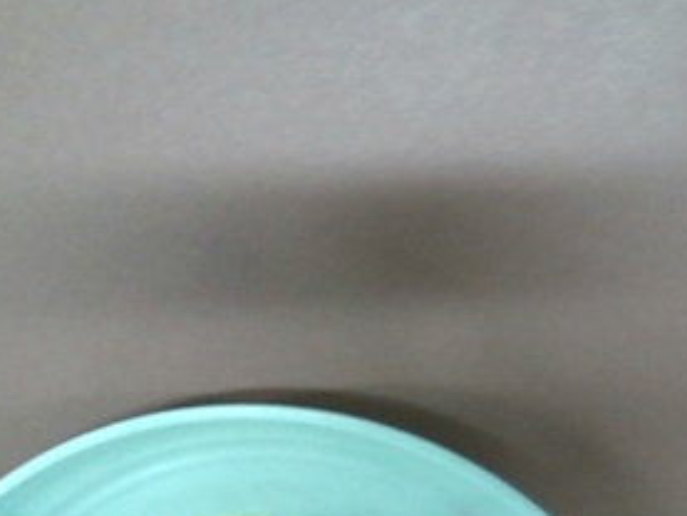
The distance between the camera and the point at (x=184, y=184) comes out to 23 centimetres.
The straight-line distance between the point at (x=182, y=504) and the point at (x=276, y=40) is 11 centimetres.
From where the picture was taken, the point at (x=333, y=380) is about 24 centimetres away.
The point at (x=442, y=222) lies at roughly 23 centimetres from the camera.
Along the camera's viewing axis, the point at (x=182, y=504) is 23 centimetres out.
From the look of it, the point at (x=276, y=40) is 23 centimetres from the camera.
